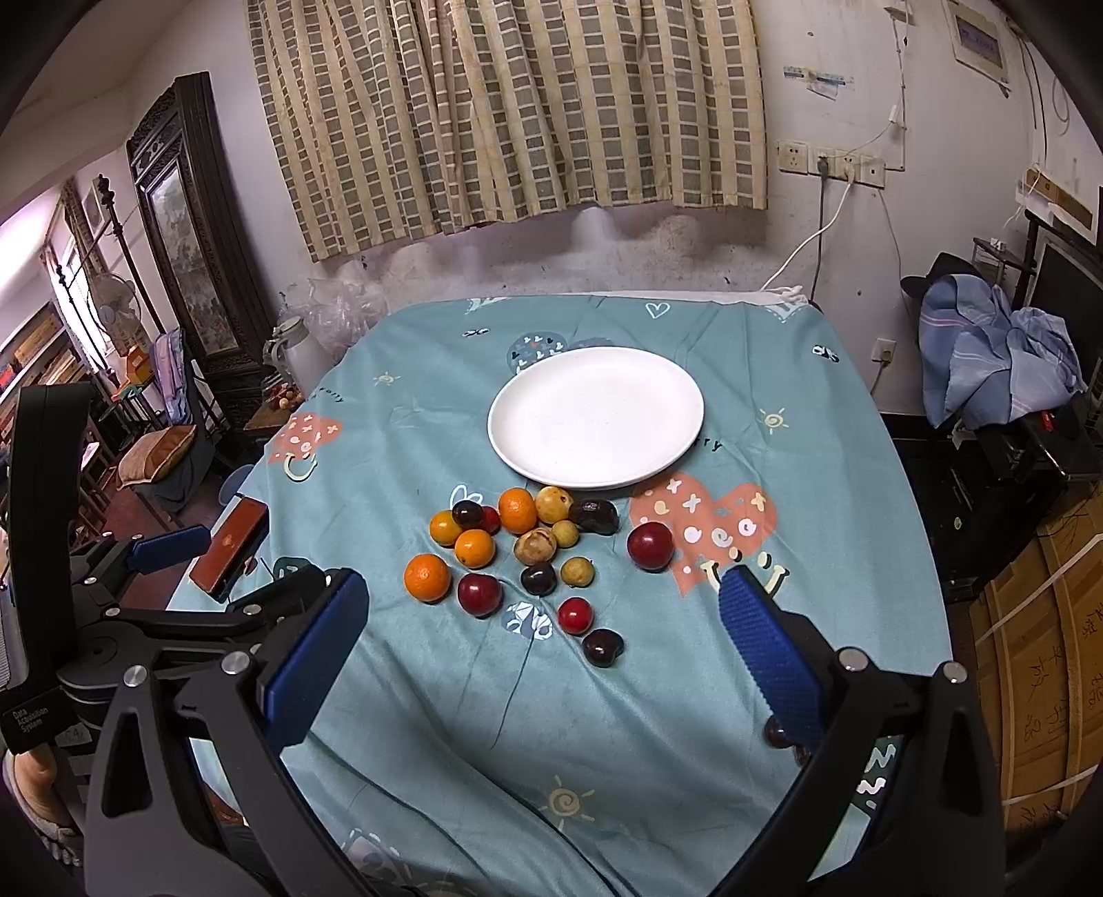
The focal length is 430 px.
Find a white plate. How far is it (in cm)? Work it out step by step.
Location: (603, 415)
Opposite edges: (488, 418), (702, 418)
Size in pixels = 702 - 488 = 214 px
Real size ≈ 25.7 cm
Distance from the camera = focal length · real size / size in pixels = 430 · 25.7 / 214 = 51.6 cm
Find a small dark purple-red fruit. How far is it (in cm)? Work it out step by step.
Location: (649, 543)
Opposite edges: (650, 521), (650, 571)
Size in pixels = 571 - 521 = 50 px
Real size ≈ 4.4 cm
Distance from the camera = focal length · real size / size in pixels = 430 · 4.4 / 50 = 37.8 cm
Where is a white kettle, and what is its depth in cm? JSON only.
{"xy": [293, 350], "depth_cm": 105.7}
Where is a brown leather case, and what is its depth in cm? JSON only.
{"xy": [250, 512], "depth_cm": 48.3}
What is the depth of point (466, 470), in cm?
50.5
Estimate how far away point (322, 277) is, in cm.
137.1
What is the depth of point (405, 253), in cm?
127.2
